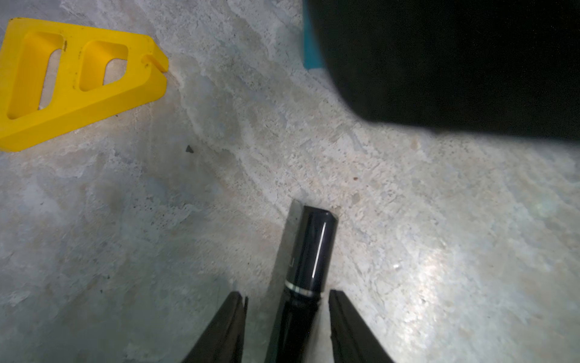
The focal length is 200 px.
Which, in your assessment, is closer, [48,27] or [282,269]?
[282,269]

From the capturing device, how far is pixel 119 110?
0.145 meters

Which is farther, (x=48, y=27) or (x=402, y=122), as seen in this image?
(x=48, y=27)

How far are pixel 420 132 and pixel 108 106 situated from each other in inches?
8.09

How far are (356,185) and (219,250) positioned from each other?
9.0cm

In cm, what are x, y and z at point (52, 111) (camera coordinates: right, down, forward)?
(-15.7, -4.6, 13.6)

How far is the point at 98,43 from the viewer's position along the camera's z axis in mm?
142

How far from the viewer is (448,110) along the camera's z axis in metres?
0.124

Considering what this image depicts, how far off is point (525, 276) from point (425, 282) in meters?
0.049

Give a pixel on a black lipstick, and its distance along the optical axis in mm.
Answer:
(308, 251), 99 mm

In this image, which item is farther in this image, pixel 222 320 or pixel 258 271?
pixel 258 271

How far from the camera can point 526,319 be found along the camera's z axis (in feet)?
0.332

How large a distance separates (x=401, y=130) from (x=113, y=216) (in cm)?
19.2

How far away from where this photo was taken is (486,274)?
0.106 metres

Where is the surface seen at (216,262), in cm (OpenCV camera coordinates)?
(-4.2, 4.4, 12.2)

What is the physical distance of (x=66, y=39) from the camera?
14.5 centimetres

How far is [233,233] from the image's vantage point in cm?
12.4

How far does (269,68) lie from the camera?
0.142 meters
